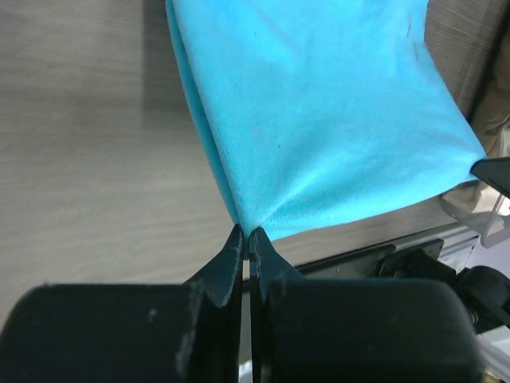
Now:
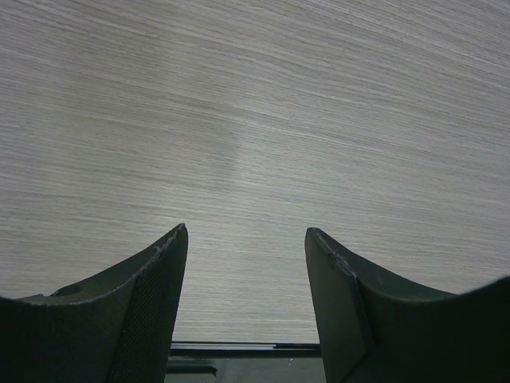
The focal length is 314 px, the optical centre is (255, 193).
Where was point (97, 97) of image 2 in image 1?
out of view
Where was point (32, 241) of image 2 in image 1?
out of view
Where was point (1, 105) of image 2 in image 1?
out of view
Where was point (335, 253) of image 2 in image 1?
on the gripper
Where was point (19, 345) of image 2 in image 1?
on the gripper
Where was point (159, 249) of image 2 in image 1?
on the gripper
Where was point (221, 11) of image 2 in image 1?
out of view
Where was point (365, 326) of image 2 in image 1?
on the gripper
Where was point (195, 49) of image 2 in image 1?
out of view
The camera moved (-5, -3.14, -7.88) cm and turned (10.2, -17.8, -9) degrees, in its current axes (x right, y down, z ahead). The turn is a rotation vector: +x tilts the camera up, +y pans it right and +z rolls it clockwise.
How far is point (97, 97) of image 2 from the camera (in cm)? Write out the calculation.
Same point in image 1: out of view, so can't triangulate
Estimated depth ≈ 23.0 cm
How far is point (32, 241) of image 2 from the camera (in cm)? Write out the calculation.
Same point in image 1: out of view, so can't triangulate
Estimated depth ≈ 24.8 cm
